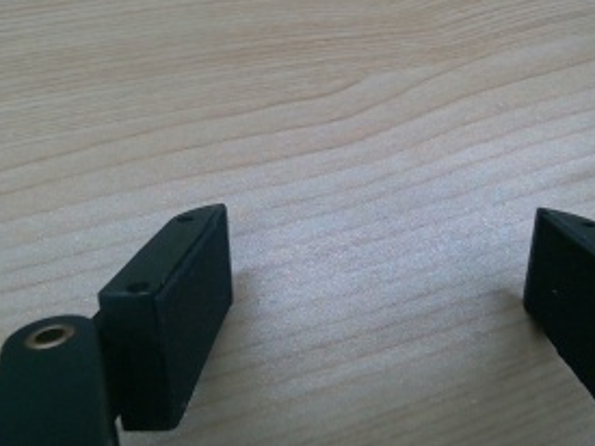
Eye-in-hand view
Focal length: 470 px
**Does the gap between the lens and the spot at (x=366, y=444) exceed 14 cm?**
No

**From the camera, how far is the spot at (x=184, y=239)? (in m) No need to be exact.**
About 0.08 m

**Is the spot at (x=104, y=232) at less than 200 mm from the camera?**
Yes

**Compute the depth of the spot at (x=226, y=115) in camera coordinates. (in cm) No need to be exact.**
About 14 cm

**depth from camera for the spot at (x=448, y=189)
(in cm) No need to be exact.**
About 12 cm

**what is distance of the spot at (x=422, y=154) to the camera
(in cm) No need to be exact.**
About 13 cm

